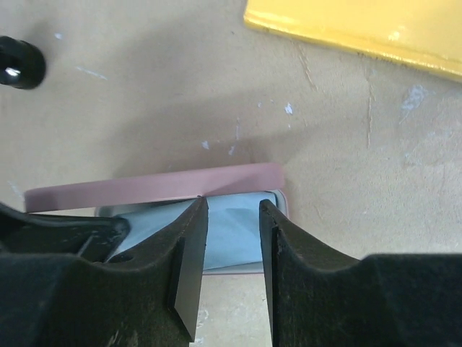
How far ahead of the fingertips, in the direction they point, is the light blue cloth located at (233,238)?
2.0 cm
